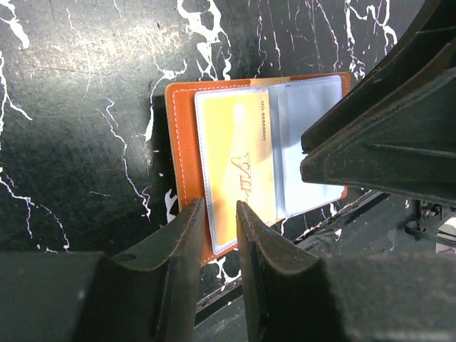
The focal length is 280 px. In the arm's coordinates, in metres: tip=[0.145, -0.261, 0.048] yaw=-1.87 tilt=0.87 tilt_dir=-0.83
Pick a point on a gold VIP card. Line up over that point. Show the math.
Gold VIP card: at (231, 117)
Spot straight below the gripper: (209, 202)
Offset right in the image ≈ 0.015 m
Offset up in the image ≈ 0.049 m
Image right, in the arm's axes = (cos(yaw), sin(yaw)) = (cos(-1.87), sin(-1.87)) = (-0.295, -0.956)
Image up, in the arm's axes = (-sin(yaw), cos(yaw)) = (0.956, -0.295)
Move = offset right × image right + offset up × image up = 0.015 × (-0.295, -0.956) + 0.049 × (0.956, -0.295) = (0.042, -0.029) m
New position = tip + move = (0.145, -0.261) + (0.042, -0.029) = (0.187, -0.290) m
Length of the move = √(0.042² + (-0.029)²) = 0.051 m
Lined up before the move (within 0.02 m)? 0.051 ≥ 0.02, so no
